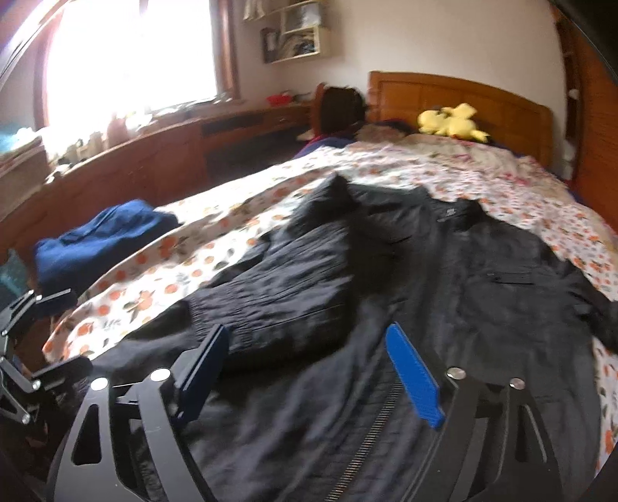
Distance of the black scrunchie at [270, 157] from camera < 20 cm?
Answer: not in view
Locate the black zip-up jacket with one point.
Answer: [425, 270]
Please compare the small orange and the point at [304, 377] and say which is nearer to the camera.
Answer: small orange not found
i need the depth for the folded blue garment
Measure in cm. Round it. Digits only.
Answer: 33
